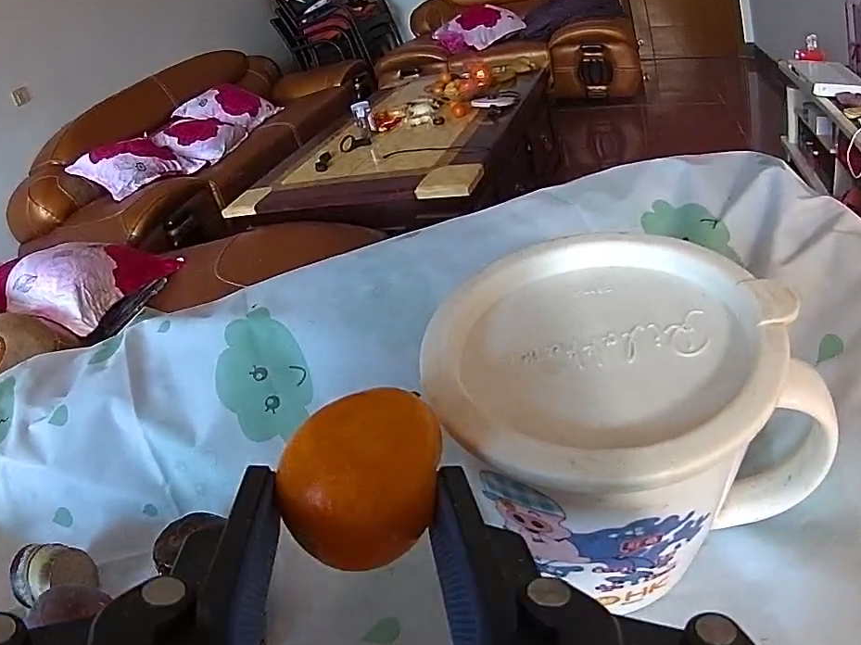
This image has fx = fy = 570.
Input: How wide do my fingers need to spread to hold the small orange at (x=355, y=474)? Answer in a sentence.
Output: The width across the small orange at (x=355, y=474) works out to 1.3 inches.
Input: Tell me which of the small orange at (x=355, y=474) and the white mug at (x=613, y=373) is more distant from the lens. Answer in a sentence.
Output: Of the small orange at (x=355, y=474) and the white mug at (x=613, y=373), the more remote from the camera is the white mug.
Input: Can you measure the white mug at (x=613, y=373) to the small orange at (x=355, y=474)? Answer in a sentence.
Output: Measured point to point, the white mug at (x=613, y=373) and the small orange at (x=355, y=474) are 2.8 inches apart.
